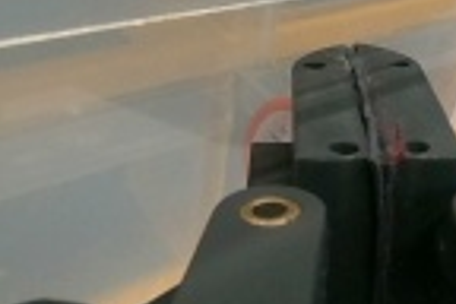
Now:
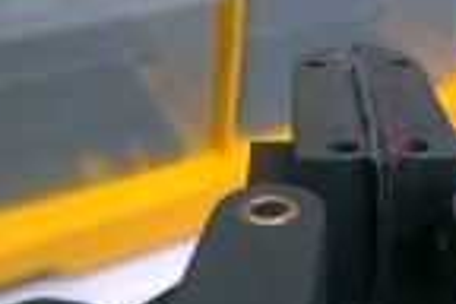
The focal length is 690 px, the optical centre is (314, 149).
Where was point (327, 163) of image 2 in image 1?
on the gripper
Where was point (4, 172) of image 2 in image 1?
out of view
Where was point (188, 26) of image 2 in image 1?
out of view
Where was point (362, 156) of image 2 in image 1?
on the gripper
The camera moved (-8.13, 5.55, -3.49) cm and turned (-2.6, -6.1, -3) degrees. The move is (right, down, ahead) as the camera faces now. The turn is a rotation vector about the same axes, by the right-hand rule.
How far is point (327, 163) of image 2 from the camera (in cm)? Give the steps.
In image 1: it moves with the camera, so can't triangulate
Depth ≈ 9.1 cm
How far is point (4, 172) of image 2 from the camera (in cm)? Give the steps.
In image 1: out of view, so can't triangulate
Depth ≈ 19.8 cm
